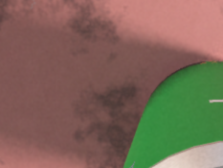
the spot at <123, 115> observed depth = 201 mm.
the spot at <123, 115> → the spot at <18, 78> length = 57 mm.
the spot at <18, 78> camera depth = 207 mm.
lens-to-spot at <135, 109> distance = 199 mm.
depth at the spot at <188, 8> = 181 mm.
